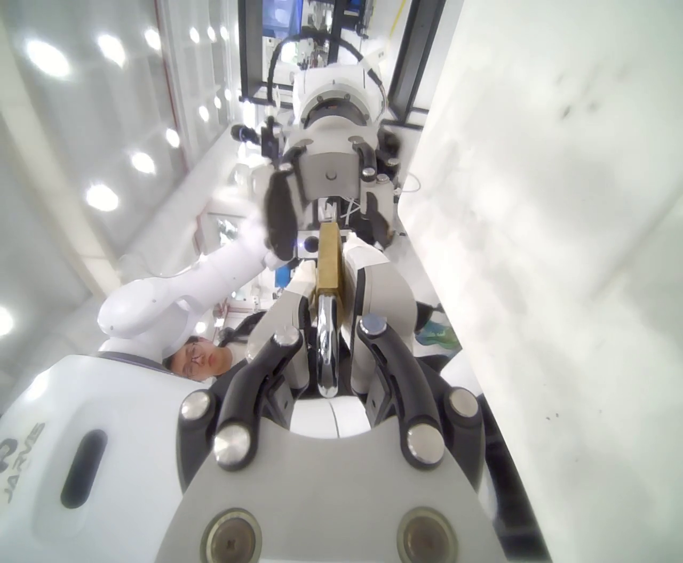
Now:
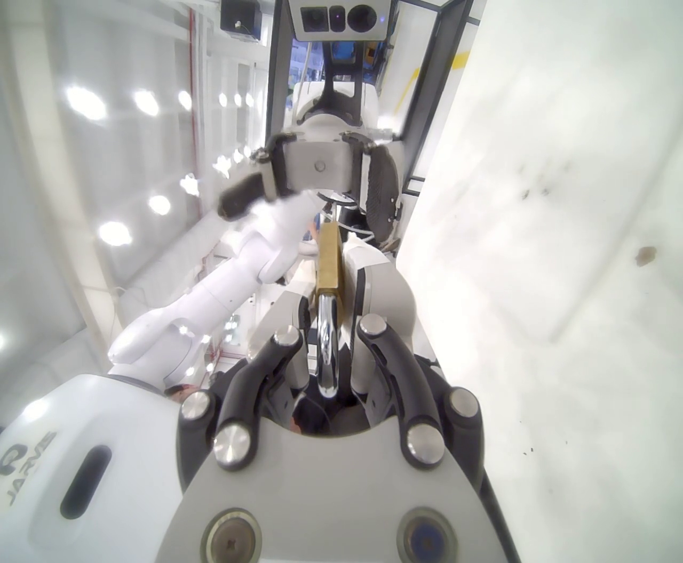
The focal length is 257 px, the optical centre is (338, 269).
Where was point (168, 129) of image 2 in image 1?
[139, 76]
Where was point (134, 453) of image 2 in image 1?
[133, 434]
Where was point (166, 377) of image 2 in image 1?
[166, 348]
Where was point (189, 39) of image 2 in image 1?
out of view
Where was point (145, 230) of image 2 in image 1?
[133, 191]
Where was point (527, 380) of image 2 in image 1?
[558, 341]
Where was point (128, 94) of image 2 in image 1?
[91, 41]
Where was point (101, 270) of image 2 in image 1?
[95, 238]
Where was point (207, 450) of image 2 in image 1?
on the gripper
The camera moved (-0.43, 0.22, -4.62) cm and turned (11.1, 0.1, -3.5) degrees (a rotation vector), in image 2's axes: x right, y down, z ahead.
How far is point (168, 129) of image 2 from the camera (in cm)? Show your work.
Match in image 1: (139, 76)
Lens distortion: too large to triangulate
Estimated depth ~ 401.3 cm
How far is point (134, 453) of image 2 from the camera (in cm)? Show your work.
Match in image 1: (133, 434)
Lens distortion: too large to triangulate
Estimated depth ~ 26.1 cm
